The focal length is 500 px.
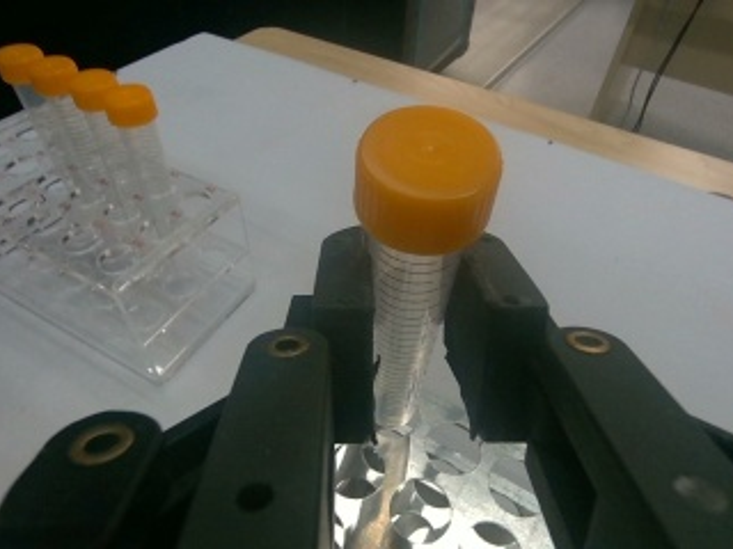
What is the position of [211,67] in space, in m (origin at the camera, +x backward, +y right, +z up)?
(-0.503, -0.156, 0.210)

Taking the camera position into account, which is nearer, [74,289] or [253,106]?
[74,289]

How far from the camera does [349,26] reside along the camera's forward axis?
1.446 m

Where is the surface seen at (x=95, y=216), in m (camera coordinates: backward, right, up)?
(-0.240, -0.131, 0.028)

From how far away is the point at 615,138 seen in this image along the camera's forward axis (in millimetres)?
480

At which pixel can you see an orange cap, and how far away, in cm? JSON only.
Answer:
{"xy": [427, 177], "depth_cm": 6.8}

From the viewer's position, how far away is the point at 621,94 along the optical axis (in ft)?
4.828

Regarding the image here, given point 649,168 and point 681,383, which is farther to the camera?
point 649,168

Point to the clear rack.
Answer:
[115,298]

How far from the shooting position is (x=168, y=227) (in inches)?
9.31

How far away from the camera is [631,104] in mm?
1455

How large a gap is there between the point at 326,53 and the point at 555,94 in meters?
1.727

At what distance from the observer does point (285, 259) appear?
1.054 ft

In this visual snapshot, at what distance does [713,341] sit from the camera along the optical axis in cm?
28.9

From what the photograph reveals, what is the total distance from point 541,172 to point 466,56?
2061 mm

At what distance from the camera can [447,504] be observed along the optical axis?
0.493ft

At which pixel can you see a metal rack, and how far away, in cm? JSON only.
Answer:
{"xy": [438, 504], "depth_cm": 15.0}

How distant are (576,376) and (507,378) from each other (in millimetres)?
15

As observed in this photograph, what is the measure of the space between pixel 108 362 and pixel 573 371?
0.848 ft

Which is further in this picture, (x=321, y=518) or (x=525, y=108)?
(x=525, y=108)
